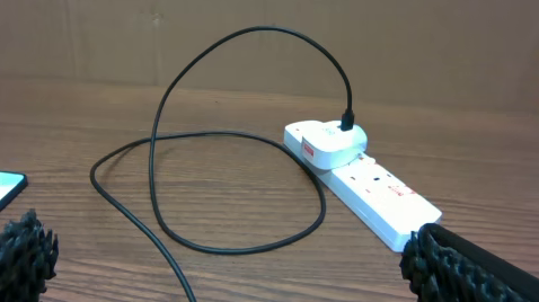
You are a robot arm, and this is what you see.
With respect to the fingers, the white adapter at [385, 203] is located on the right.
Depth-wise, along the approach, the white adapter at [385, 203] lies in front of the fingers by 20.6 centimeters.
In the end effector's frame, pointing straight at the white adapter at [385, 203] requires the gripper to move down.
